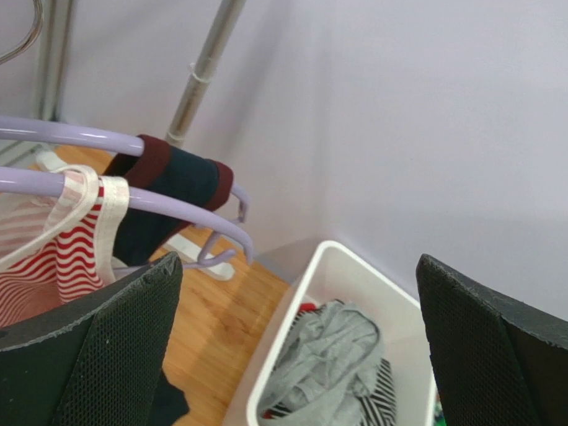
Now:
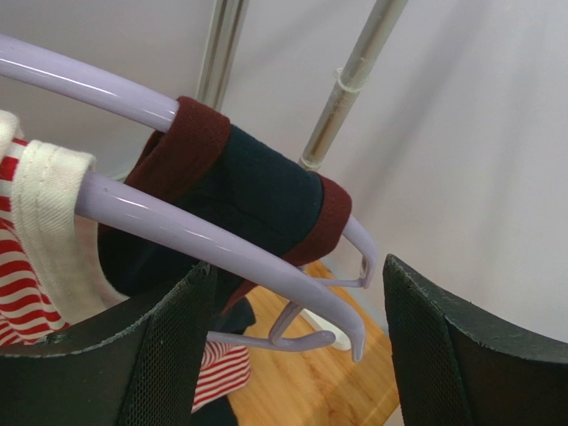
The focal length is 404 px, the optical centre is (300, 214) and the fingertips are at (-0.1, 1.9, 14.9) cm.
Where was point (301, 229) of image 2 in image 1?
[209, 193]
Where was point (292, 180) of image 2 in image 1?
[202, 168]
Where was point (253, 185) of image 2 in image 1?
[181, 177]
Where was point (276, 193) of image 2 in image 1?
[194, 178]
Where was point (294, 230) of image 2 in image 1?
[204, 194]
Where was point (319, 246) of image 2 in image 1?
[219, 200]
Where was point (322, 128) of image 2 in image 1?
[184, 110]
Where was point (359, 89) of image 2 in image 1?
[210, 79]
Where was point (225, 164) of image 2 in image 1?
[166, 170]
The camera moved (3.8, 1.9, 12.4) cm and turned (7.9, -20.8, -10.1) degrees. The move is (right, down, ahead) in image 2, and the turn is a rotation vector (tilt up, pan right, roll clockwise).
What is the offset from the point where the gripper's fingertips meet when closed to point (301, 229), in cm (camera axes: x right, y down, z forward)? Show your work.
In image 1: (209, 193)
Lens distortion: small
With the camera's turn undone = (209, 193) rotated by (-7.9, 20.8, 10.1) degrees = (357, 247)
Parallax in x = 357 - 301 = 56 px
Pixels from centre = 357 - 300 = 57 px
Depth = (focal length * move right - pixels from centre * move ahead) / parallax = (404 * 3.8 - 57 * 12.4) / 56 = (1535.2 - 706.8) / 56 = 828.4 / 56 = 14.8 cm
Right of the camera = (x - centre x) * depth / focal length = (301 - 300) * 14.8 / 404 = 0.0 cm
Down from the camera = (y - centre y) * depth / focal length = (229 - 214) * 14.8 / 404 = 0.5 cm
From the fingertips = (right, down, depth) - fingertips = (0.0, 0.5, 14.8) - (-0.1, 1.9, 14.9) = (0.1, -1.4, -0.1) cm
If I closed now, would that point be between the fingertips? maybe
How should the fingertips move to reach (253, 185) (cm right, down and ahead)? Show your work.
In image 1: (181, 177)
Lens distortion: small
With the camera's turn undone = (181, 177) rotated by (-7.9, 20.8, 10.1) degrees = (334, 227)
Parallax in x = 334 - 253 = 81 px
Pixels from centre = 334 - 300 = 34 px
Depth = (focal length * move right - pixels from centre * move ahead) / parallax = (404 * 3.8 - 34 * 12.4) / 81 = (1535.2 - 421.6) / 81 = 1113.6 / 81 = 13.7 cm
Right of the camera = (x - centre x) * depth / focal length = (253 - 300) * 13.7 / 404 = -1.6 cm
Down from the camera = (y - centre y) * depth / focal length = (185 - 214) * 13.7 / 404 = -1.0 cm
From the fingertips = (right, down, depth) - fingertips = (-1.6, -1.0, 13.7) - (-0.1, 1.9, 14.9) = (-1.5, -2.9, -1.2) cm
If I closed now, would that point be between the fingertips? no
